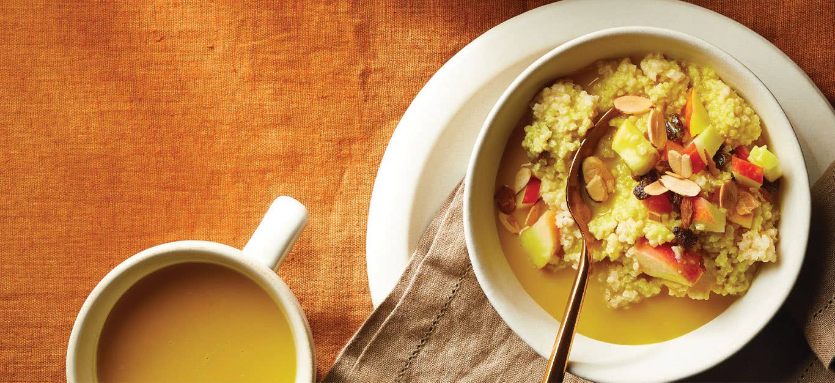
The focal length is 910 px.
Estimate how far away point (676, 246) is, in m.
0.348
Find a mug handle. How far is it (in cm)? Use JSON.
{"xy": [277, 232], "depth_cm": 37.9}
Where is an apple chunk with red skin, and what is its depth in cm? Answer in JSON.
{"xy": [668, 262], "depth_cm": 34.5}
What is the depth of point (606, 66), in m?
0.366
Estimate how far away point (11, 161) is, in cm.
45.8
